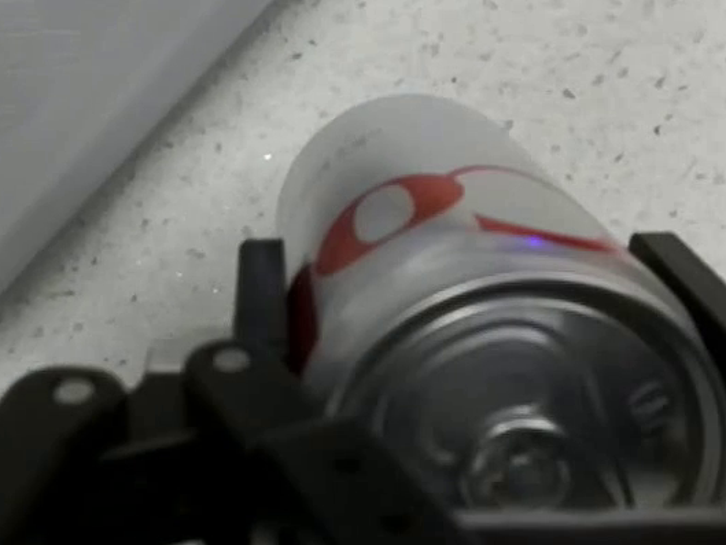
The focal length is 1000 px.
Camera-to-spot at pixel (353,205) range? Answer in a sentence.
From the lens, the spot at pixel (353,205) is about 16.0 centimetres away.
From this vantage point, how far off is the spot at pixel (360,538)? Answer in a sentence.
Along the camera's viewing axis, the spot at pixel (360,538) is 8.6 centimetres out.
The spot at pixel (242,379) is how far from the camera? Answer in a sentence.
The spot at pixel (242,379) is at a depth of 12.0 centimetres.
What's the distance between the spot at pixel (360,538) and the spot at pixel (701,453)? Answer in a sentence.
The spot at pixel (360,538) and the spot at pixel (701,453) are 7.3 centimetres apart.
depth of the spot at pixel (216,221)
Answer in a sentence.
The estimated depth of the spot at pixel (216,221) from the camera is 24.2 centimetres.
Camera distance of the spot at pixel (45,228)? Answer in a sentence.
The distance from the camera to the spot at pixel (45,228) is 21.7 centimetres.
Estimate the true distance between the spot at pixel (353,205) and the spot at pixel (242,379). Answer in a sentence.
The 3D distance between the spot at pixel (353,205) and the spot at pixel (242,379) comes to 4.9 centimetres.
